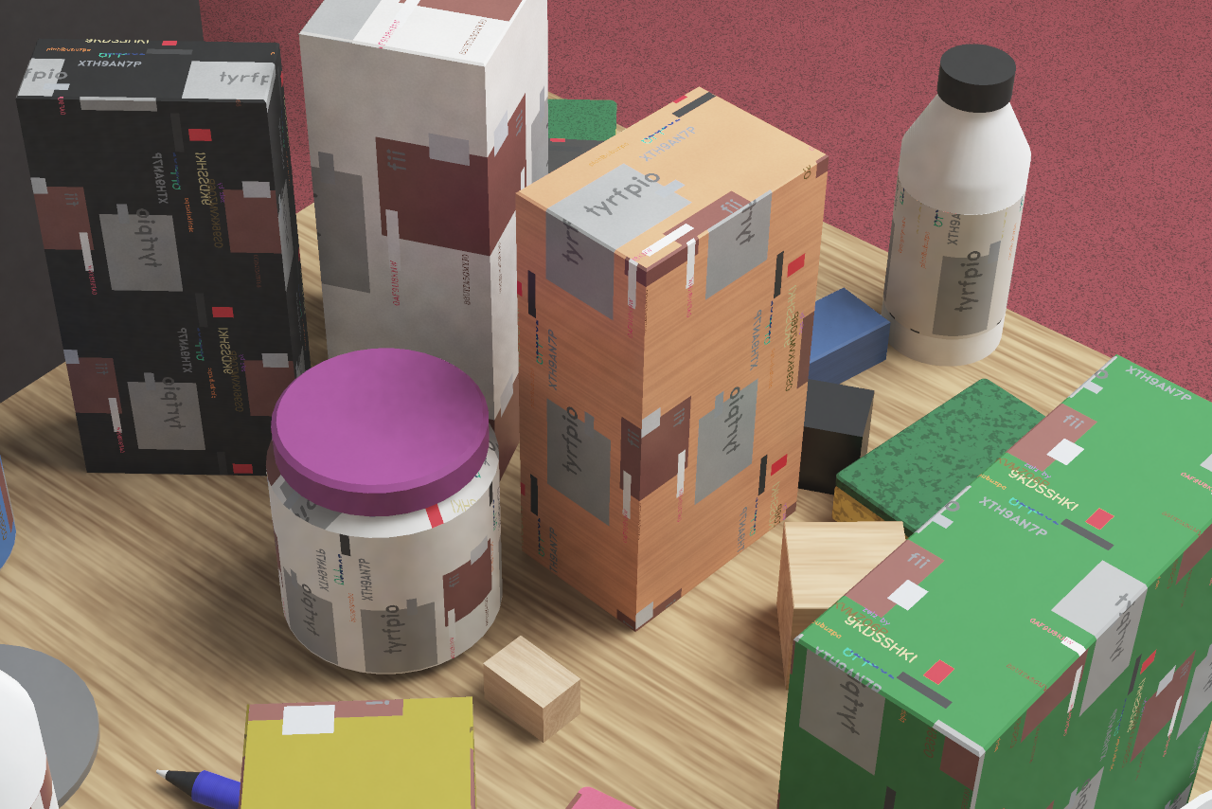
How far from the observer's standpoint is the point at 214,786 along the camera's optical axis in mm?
779

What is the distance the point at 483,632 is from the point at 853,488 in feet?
0.51

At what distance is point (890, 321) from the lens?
3.191 feet

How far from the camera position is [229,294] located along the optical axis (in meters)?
0.85

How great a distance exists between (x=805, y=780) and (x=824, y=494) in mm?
305

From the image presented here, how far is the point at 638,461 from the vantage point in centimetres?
79.3

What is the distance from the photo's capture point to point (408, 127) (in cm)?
80.2

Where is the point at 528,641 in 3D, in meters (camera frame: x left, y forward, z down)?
(0.028, 0.821, 0.086)

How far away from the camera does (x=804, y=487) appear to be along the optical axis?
90.9cm

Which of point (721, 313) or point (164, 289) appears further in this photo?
point (164, 289)

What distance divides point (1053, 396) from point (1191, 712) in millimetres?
277

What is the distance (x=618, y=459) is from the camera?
80.1cm

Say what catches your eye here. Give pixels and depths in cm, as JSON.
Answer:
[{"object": "jar", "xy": [385, 511], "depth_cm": 77.6}]

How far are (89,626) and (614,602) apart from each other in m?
0.20

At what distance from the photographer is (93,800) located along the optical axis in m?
0.79

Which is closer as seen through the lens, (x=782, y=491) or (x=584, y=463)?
(x=584, y=463)

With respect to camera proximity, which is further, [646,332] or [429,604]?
[429,604]

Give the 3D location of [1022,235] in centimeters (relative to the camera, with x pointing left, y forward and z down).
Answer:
(-37.7, 205.3, -15.3)
